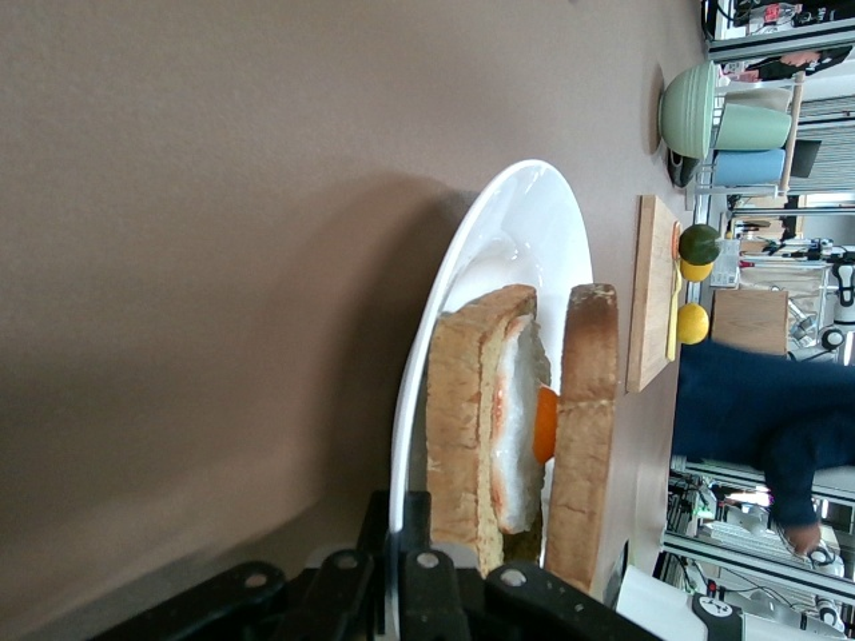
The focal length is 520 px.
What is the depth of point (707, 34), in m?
1.083
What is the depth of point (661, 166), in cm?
72.0
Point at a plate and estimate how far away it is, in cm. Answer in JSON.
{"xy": [520, 226], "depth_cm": 23.0}
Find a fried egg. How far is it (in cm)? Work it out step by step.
Pixel: (520, 428)
Edge pixels: (512, 534), (528, 308)
Span in the image = sqrt((528 - 512)^2 + (534 - 308)^2) = 227 px
Actual span: about 8.6 cm
Depth = focal length * actual span / span in the image = 520 * 8.6 / 227 = 19.7 cm
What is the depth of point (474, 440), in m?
0.153
